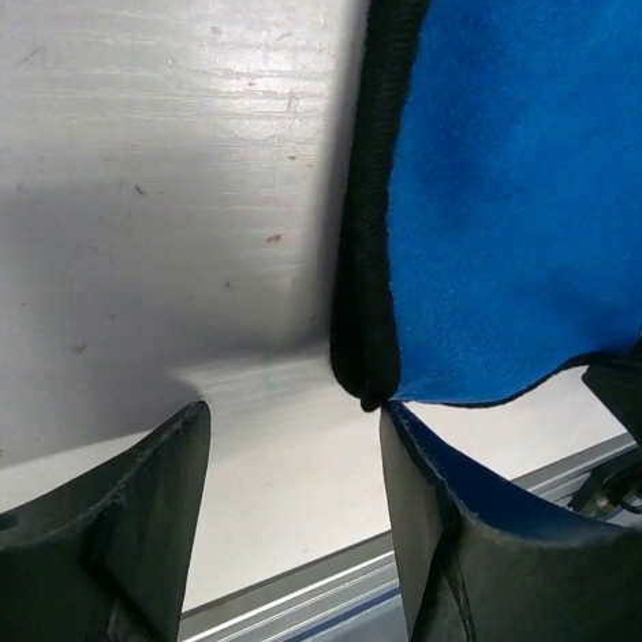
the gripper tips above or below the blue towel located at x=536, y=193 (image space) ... below
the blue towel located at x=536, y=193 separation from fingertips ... 9.1 cm
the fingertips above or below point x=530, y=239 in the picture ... below
